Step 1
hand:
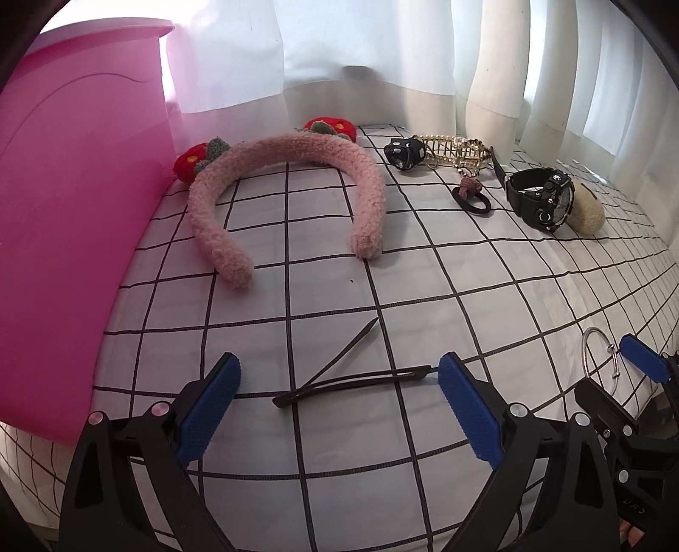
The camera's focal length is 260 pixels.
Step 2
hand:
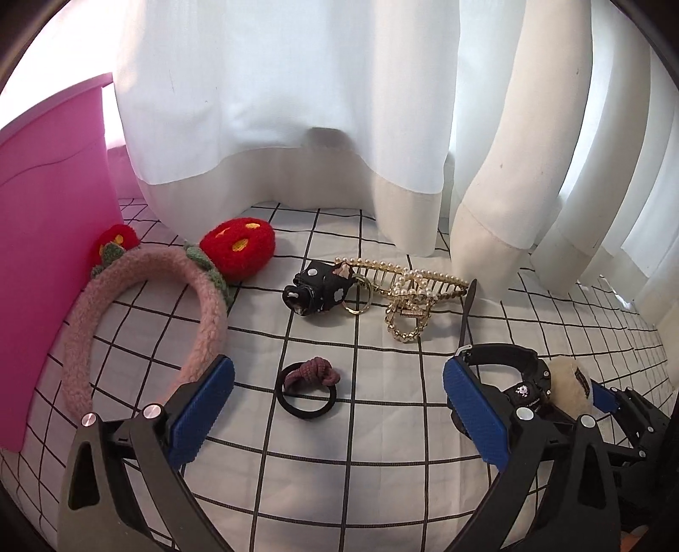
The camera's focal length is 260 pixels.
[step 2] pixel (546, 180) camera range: 11.7 centimeters
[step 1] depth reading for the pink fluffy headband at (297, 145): 20.8 centimeters
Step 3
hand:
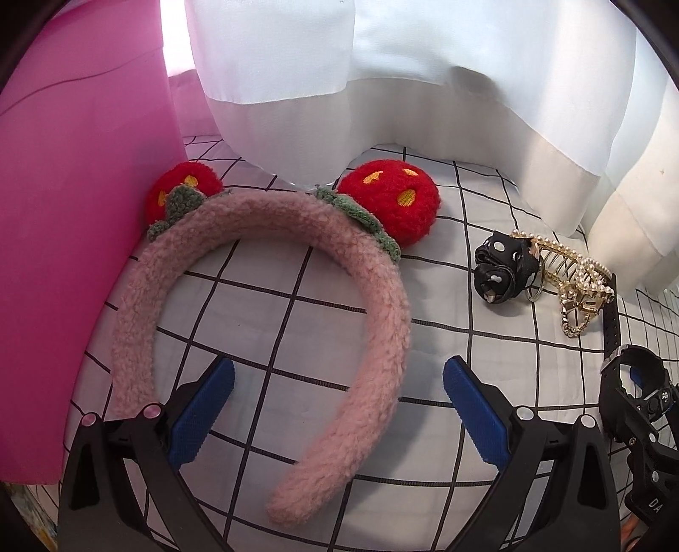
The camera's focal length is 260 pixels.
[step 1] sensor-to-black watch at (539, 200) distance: 15.6 centimeters
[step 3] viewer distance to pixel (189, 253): 12.9 centimeters
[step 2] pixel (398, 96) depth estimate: 14.2 centimeters
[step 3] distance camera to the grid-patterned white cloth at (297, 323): 12.4 centimeters
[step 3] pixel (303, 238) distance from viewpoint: 13.6 centimeters
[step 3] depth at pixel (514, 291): 11.7 centimeters
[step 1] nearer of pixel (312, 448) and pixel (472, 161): Pixel (312, 448)
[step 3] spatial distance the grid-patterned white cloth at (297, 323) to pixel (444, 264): 8.8 centimeters
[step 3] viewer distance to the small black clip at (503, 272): 11.0 centimeters
